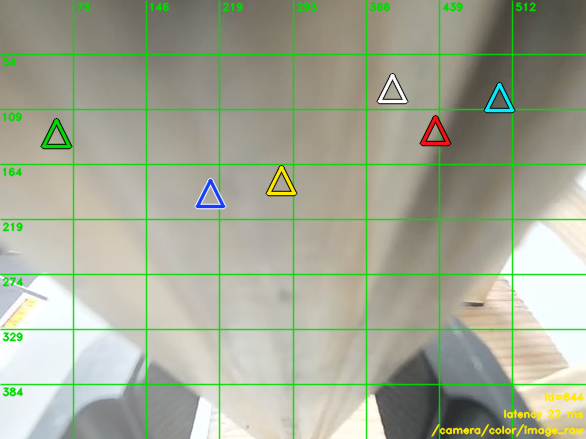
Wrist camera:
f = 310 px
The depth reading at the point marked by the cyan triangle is 3.5 centimetres.
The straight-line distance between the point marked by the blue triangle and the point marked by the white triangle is 2.4 centimetres.
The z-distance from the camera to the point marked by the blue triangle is 4.0 centimetres.
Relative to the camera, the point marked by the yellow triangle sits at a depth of 3.8 centimetres.
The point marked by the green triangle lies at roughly 3.7 centimetres from the camera.
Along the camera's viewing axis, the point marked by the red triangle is 3.7 centimetres out.
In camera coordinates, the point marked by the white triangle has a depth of 3.5 centimetres.
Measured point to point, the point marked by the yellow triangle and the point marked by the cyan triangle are 2.6 centimetres apart.
